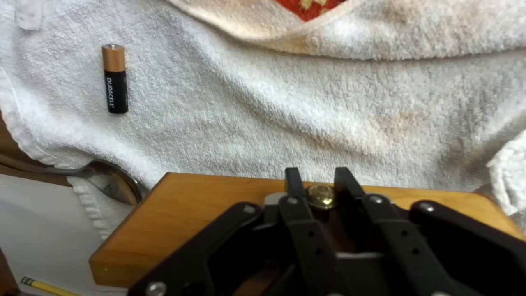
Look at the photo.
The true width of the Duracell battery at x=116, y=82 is 1.5 centimeters.
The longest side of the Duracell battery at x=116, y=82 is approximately 5.1 centimeters.
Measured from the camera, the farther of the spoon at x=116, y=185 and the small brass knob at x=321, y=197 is the spoon.
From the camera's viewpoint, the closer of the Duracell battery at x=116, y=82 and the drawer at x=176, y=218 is the drawer.
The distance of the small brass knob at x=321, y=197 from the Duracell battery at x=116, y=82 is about 16.8 centimeters.
